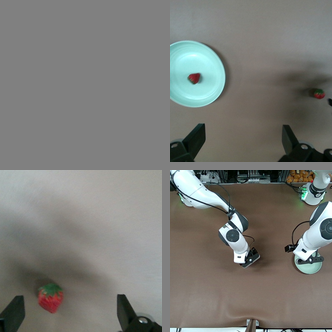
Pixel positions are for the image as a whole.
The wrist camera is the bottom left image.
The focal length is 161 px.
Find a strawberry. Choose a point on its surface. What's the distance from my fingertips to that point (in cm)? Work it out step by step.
Where the fingertips would meet: at (70, 297), depth ≈ 16.4 cm
Strawberry: at (50, 297), depth ≈ 20.4 cm
Forward = object depth - fingertip depth = 20.4 - 16.4 = 4.0 cm
Right of the fingertips ≈ -2.8 cm
Down from the fingertips ≈ 1.4 cm
Straight-line distance = √(forward² + right² + down²) = √(4.0² + (-2.8)² + 1.4²) = 5.1 cm
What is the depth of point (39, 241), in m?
0.226
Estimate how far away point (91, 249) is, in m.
0.218
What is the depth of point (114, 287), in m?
0.210
